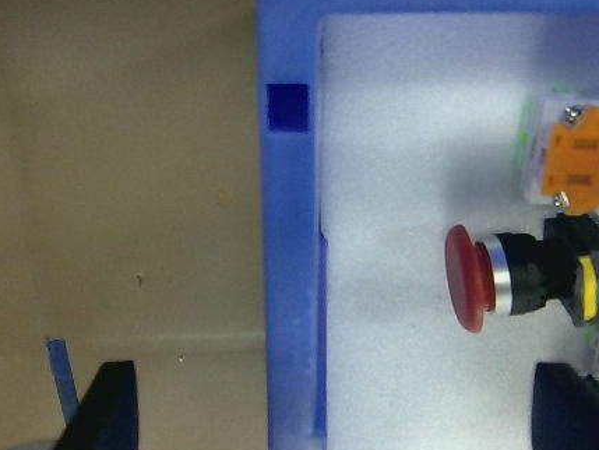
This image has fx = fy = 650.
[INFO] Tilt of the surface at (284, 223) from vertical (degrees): 89°
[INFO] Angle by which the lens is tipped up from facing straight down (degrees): 23°
